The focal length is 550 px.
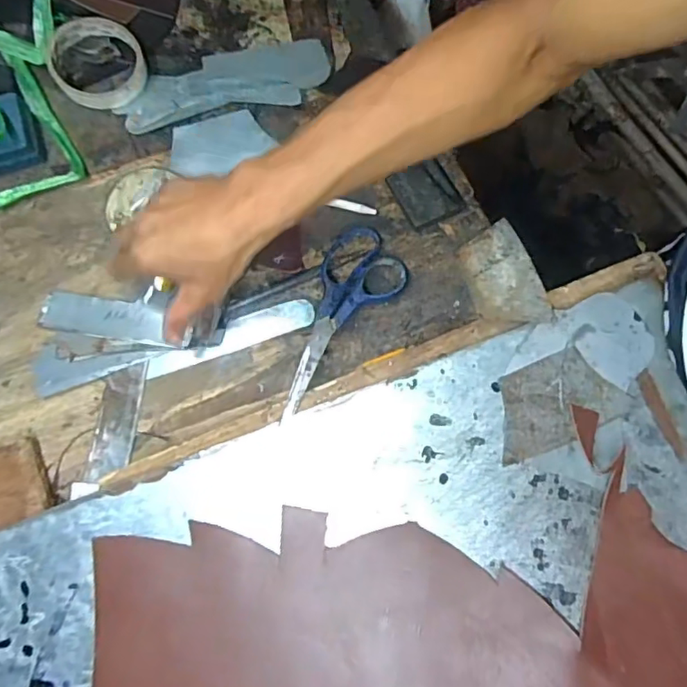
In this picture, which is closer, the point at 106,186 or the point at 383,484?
the point at 383,484

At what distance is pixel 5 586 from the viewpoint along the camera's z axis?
0.448 metres

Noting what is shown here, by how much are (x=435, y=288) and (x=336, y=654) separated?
29.4 cm

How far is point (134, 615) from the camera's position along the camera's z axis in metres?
0.440

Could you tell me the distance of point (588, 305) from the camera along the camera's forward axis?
44.3 cm

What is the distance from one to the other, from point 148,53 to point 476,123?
0.385m

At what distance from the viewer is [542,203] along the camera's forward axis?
57.16 inches

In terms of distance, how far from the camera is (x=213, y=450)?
1.492 feet

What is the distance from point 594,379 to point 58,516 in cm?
42.7

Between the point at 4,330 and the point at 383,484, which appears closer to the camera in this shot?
the point at 383,484

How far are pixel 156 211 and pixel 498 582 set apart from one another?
1.221ft

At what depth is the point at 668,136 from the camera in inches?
52.92

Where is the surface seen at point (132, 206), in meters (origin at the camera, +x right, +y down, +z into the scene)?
(-0.184, -0.123, 0.499)

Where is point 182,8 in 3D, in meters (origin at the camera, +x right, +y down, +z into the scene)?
(-0.172, -0.362, 0.583)

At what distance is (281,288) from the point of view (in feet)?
1.626

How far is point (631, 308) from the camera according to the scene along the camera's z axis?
1.440 ft

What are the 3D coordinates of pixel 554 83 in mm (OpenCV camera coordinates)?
(139, -171, 338)

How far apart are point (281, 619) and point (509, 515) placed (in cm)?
18.7

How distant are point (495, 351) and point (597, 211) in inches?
47.52

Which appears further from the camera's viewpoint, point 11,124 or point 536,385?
point 11,124

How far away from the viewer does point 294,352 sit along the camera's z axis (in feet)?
1.607
